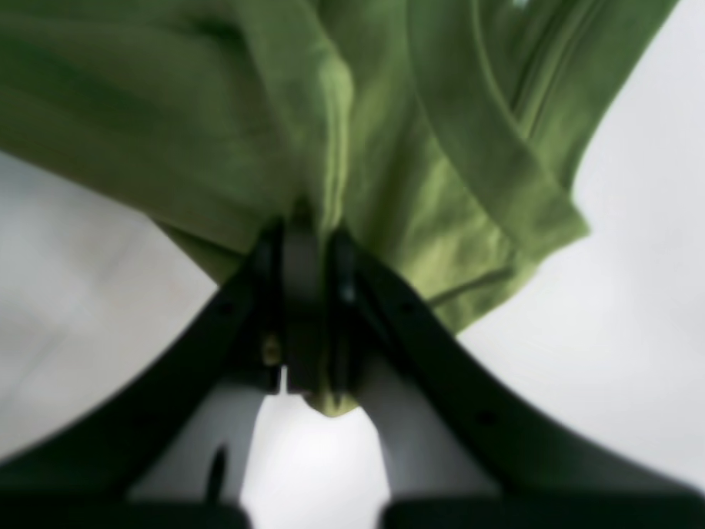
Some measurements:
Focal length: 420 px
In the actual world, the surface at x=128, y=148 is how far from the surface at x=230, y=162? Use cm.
around 3.6 cm
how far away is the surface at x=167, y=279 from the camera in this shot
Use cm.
around 16.8 cm
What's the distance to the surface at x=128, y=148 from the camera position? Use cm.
around 13.9 cm
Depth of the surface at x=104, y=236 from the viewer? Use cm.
around 16.6 cm
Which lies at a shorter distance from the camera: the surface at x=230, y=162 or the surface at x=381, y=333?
the surface at x=381, y=333
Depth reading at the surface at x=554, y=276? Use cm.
around 17.9 cm
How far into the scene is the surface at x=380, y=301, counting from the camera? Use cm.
around 8.8 cm
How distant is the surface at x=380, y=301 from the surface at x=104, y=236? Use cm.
around 13.5 cm
